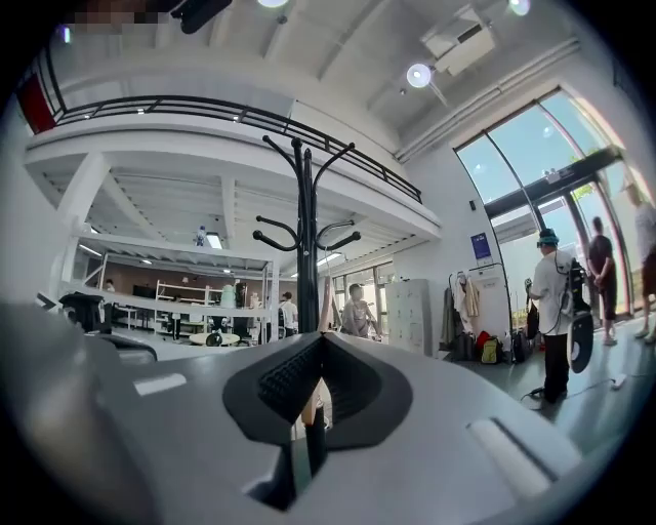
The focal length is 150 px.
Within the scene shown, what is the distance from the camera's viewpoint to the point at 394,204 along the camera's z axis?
2066 millimetres

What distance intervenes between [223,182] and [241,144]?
44.4 centimetres

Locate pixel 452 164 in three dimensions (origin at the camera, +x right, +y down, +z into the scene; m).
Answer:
(2.709, -2.042, 2.523)

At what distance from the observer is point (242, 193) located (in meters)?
1.76

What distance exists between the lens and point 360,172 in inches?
67.10

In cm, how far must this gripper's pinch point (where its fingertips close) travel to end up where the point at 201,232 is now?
134.2

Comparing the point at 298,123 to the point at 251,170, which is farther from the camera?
the point at 298,123

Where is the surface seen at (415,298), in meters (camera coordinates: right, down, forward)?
(1.691, 0.791, 2.713)

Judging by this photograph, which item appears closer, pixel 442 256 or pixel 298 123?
pixel 298 123

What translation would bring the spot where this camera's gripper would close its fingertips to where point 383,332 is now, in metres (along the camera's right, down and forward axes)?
(1.512, 1.973, 3.716)

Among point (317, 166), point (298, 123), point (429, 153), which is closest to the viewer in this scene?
point (317, 166)

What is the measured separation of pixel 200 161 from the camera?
954mm

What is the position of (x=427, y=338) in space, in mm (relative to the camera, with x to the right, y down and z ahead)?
(1959, 1591, 2532)

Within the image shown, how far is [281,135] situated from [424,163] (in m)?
3.54

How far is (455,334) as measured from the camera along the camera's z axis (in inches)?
84.53

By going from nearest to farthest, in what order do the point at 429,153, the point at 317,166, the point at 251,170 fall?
the point at 251,170 < the point at 317,166 < the point at 429,153

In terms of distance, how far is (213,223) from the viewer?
2.36 metres

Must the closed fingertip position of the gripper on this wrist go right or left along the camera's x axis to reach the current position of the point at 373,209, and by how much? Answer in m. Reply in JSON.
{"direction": "right", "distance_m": 0.582}

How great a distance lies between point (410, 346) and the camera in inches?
103.34

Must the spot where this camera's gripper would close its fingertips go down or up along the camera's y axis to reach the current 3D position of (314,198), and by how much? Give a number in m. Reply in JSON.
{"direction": "up", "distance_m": 0.222}

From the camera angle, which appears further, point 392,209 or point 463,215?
point 463,215

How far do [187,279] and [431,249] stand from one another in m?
7.22

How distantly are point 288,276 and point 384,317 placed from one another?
298.1 cm

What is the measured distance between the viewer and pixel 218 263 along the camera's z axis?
130.1cm

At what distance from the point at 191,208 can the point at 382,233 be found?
11.523 ft

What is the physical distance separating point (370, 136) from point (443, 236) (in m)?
2.72

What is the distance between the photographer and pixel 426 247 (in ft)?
9.99
